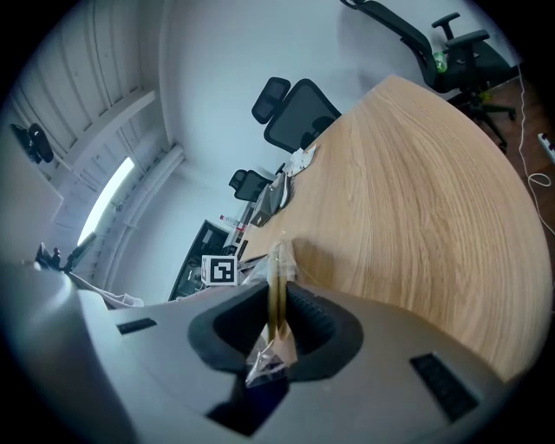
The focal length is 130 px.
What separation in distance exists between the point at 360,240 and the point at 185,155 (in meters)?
3.12

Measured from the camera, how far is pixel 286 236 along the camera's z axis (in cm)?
39.8

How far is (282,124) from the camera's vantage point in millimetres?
846

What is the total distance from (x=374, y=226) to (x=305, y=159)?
0.44 meters

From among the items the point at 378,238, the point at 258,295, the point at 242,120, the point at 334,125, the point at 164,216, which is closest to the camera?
the point at 258,295

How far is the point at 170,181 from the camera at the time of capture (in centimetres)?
236.0

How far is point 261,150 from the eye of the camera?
1676 mm

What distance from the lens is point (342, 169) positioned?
0.969 feet

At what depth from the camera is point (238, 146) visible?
1723mm

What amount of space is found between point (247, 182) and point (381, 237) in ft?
6.11

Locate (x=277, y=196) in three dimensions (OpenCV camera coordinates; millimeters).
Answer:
(4, -104, 574)

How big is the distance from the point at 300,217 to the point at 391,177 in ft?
0.82

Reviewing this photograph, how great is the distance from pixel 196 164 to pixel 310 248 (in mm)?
2941

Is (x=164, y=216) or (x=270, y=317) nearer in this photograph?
(x=270, y=317)

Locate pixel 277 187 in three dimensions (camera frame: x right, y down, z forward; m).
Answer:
(0.001, -0.157, 0.626)

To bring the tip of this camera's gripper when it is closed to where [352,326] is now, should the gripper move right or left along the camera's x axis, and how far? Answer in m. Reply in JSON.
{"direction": "right", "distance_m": 0.042}

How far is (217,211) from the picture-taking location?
2764 millimetres

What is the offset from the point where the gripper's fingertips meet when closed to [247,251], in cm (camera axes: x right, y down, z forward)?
(-15.6, 12.5, 60.3)

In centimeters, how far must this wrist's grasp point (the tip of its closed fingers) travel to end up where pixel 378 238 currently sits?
15.6

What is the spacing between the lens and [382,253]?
0.454 ft

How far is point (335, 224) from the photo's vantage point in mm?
242

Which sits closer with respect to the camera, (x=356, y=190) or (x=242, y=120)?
(x=356, y=190)

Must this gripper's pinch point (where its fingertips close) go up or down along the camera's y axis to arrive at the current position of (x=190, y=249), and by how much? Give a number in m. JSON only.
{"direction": "down", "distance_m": 0.555}

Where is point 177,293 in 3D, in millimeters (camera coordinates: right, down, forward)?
(-2102, 1556, 2162)

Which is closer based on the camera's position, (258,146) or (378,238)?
(378,238)

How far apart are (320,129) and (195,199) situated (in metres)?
2.75

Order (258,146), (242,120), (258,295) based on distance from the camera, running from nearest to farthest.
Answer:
(258,295) < (242,120) < (258,146)
